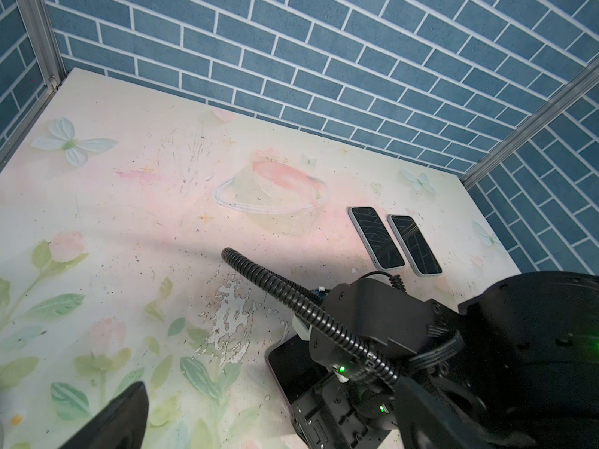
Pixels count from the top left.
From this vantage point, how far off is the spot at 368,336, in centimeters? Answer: 13.4 cm
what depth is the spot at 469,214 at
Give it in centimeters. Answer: 81.4 cm
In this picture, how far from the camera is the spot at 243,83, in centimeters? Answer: 60.7 cm
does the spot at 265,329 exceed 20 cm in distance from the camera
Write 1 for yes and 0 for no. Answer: 1
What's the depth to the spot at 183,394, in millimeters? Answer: 265 mm
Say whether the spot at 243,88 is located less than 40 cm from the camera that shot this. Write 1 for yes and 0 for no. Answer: 0
